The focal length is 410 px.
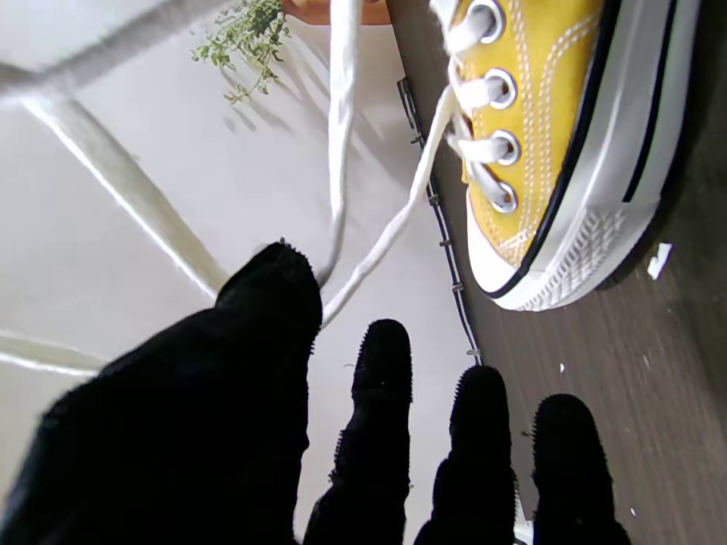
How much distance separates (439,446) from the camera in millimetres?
445

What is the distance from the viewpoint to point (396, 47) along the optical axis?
1.509 ft

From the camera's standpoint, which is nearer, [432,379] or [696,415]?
[696,415]

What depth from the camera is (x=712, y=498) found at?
0.419 feet

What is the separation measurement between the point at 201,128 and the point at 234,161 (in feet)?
0.152

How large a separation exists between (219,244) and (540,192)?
36.3 centimetres

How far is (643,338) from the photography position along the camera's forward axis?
144 millimetres

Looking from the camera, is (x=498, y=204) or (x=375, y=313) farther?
(x=375, y=313)

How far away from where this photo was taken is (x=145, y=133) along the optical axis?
416 mm

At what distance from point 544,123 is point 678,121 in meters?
0.031

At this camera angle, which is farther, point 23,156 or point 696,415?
point 23,156

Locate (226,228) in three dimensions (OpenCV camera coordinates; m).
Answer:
(-0.141, -0.044, 0.425)

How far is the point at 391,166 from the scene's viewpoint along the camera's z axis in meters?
0.456

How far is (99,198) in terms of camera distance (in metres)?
0.407

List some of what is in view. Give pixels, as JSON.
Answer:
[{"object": "lace", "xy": [339, 151]}]

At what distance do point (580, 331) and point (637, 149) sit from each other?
10.6 centimetres

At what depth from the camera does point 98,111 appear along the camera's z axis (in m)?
0.410

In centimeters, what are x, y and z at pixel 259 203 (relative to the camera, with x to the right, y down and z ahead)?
(-10.8, -7.0, 43.1)
